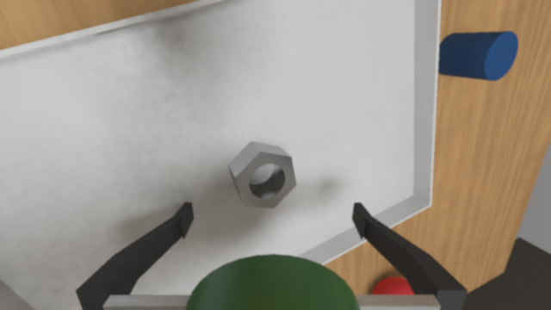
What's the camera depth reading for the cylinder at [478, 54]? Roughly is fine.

19 cm

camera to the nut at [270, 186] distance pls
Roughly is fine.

19 cm

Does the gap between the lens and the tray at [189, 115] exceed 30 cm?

no

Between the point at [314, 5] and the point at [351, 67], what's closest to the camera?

the point at [314, 5]

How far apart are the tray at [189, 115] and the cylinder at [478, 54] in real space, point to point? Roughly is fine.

20 cm

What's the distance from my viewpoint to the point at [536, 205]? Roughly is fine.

47 cm

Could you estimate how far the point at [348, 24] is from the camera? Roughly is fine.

17 cm

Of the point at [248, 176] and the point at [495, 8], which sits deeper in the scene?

the point at [495, 8]

